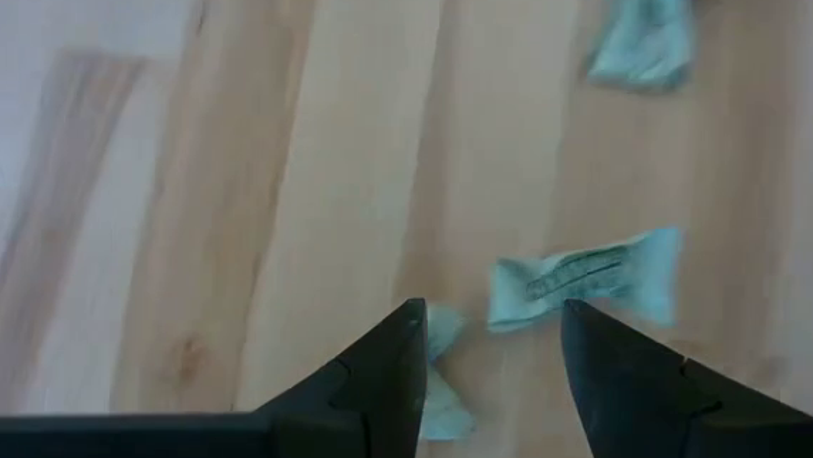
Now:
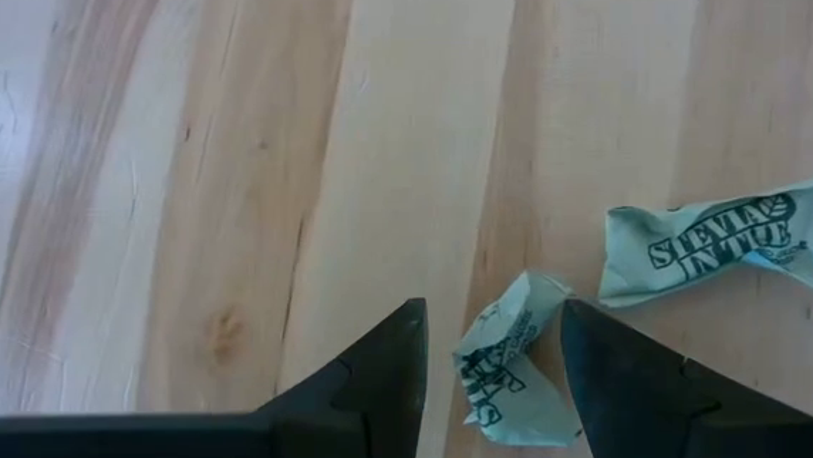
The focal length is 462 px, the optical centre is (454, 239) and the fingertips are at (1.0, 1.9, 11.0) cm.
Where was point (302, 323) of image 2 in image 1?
[254, 350]
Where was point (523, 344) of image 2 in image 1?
[430, 359]
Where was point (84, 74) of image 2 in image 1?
[68, 142]
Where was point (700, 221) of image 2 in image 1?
[560, 266]
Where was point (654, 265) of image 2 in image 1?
[529, 298]
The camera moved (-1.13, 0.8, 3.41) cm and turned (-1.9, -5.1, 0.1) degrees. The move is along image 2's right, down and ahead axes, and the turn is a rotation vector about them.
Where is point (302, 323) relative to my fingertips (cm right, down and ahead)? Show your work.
Match in image 1: (254, 350)
Lens distortion: small
Without the rotation = (254, 350) rotated by (1.9, 5.1, -0.1) degrees = (303, 331)
Shift in y = 331 - 323 = 8 px, too small to triangulate
Estimated depth ≈ 11.9 cm
Right of the camera = (x - centre x) × depth / focal length = (302 - 454) × 11.9 / 462 = -3.9 cm
Down from the camera = (y - centre y) × depth / focal length = (323 - 239) × 11.9 / 462 = 2.2 cm
From the fingertips = (right, down, depth) - fingertips = (-3.9, 2.2, 11.9) - (1.0, 1.9, 11.0) = (-4.9, 0.3, 0.9) cm
If I closed now, would that point be between the fingertips? maybe
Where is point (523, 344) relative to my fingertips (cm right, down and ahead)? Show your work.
Match in image 1: (430, 359)
Lens distortion: small
Without the rotation = (430, 359) rotated by (1.9, 5.1, -0.1) degrees = (471, 343)
Shift in x = 471 - 523 = -52 px
Pixels from centre = 471 - 454 = 17 px
Depth = (focal length × move right - pixels from centre × move ahead) / shift = (462 × (-1.13) - 17 × 3.41) / (-52) = (-522.06 - 57.97) / (-52) = -580.03 / (-52) = 11.2 cm
Right of the camera = (x - centre x) × depth / focal length = (523 - 454) × 11.2 / 462 = 1.7 cm
Down from the camera = (y - centre y) × depth / focal length = (344 - 239) × 11.2 / 462 = 2.5 cm
From the fingertips = (right, down, depth) - fingertips = (1.7, 2.5, 11.2) - (1.0, 1.9, 11.0) = (0.7, 0.6, 0.2) cm
If I closed now, would that point be between the fingertips? yes
